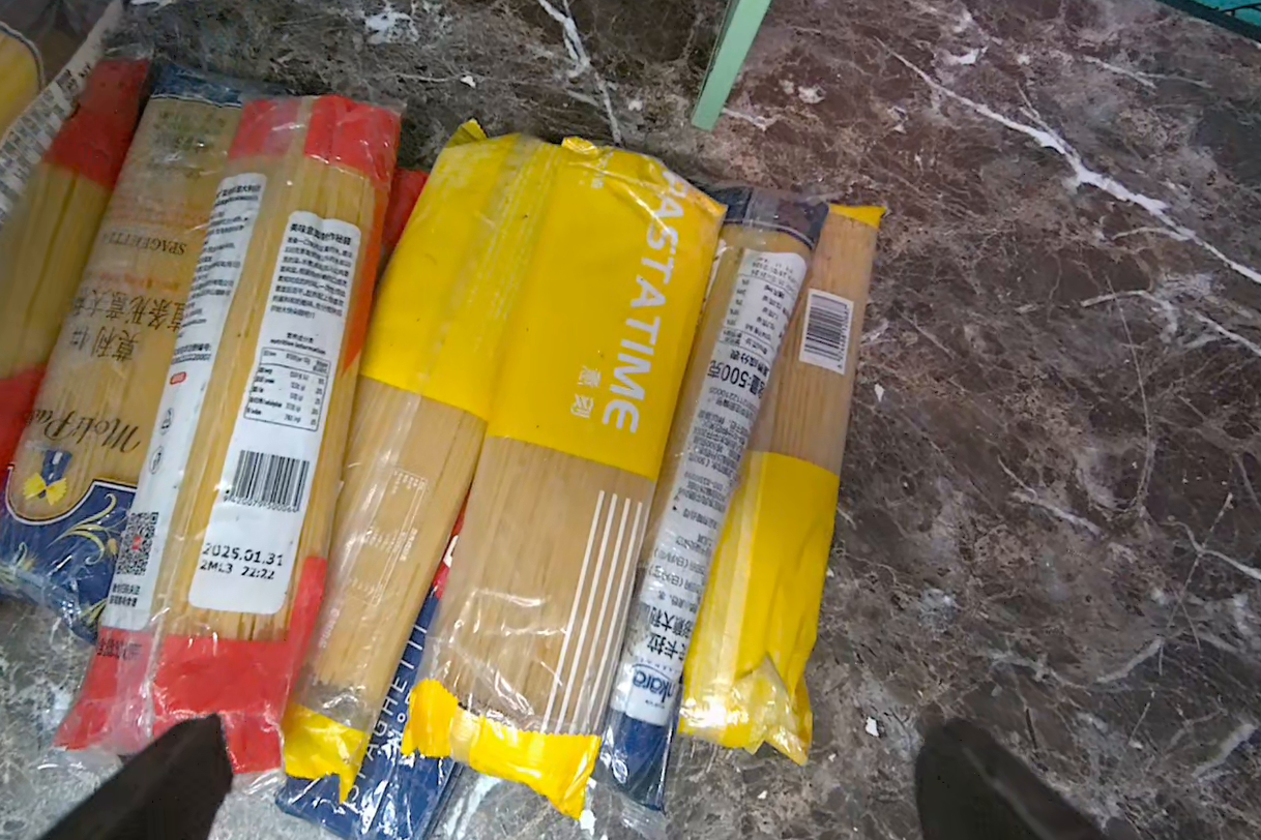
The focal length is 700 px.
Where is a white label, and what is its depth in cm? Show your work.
Pixel: (241, 580)
Opposite edges: (233, 612), (328, 219)
Span in the image = √((328 − 233)² + (612 − 219)²) = 404 px
True span ≈ 16.1 cm
Distance from the camera = focal length × true span / span in the image = 700 × 16.1 / 404 = 27.9 cm
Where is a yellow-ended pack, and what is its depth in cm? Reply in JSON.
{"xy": [745, 706], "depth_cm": 30.2}
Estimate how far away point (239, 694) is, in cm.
26.0
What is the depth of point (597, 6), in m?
0.437
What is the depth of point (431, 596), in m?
0.309
